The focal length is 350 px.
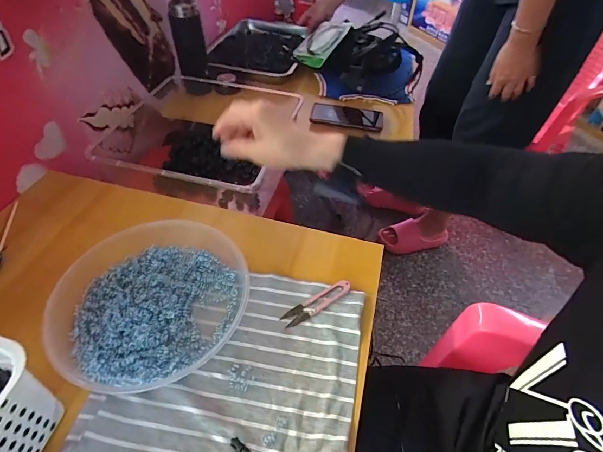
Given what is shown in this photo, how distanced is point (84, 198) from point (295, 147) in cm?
39.9

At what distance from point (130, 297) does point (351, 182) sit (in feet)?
1.040

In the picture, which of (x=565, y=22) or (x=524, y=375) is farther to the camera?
(x=565, y=22)

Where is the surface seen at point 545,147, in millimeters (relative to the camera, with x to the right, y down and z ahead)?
(840, -269, 1200)

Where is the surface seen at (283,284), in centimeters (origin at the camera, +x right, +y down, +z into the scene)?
(-2.4, 8.0, 47.5)

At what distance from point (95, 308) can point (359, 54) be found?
834 millimetres

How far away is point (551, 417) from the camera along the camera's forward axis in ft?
0.810

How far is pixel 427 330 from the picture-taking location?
102.6 centimetres

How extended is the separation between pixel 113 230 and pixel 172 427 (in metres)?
0.316

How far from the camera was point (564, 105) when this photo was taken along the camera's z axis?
1047mm

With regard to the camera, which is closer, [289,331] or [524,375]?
[524,375]

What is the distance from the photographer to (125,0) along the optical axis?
705mm

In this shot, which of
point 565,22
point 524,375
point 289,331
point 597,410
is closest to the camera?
point 597,410

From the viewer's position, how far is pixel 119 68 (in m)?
0.734

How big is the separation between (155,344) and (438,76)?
1081 mm

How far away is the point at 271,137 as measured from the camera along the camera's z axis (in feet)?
1.349

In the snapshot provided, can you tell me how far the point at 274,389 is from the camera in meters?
0.387

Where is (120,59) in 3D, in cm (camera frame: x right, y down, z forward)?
(-37.8, -34.8, 72.8)

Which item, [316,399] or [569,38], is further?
[569,38]

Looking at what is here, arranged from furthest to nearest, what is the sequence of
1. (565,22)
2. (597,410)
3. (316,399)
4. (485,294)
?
(485,294), (565,22), (316,399), (597,410)

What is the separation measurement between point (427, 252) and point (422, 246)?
0.086 ft

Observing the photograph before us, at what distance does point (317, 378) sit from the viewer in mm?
397

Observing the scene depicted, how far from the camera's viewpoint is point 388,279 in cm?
114.8
